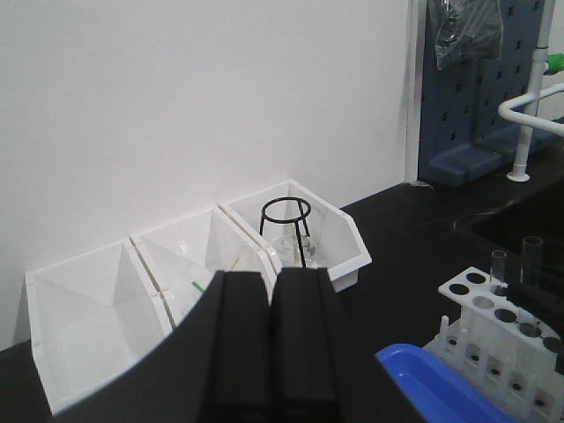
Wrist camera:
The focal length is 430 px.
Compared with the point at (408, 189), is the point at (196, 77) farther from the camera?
No
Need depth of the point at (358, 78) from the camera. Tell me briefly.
Roughly 85.5 cm from the viewpoint.
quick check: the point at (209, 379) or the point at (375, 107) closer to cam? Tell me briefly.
The point at (209, 379) sits closer.
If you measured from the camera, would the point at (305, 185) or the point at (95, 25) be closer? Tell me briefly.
Going with the point at (95, 25).
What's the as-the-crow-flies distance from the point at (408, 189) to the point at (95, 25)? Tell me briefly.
Roughly 73.6 cm in a straight line.
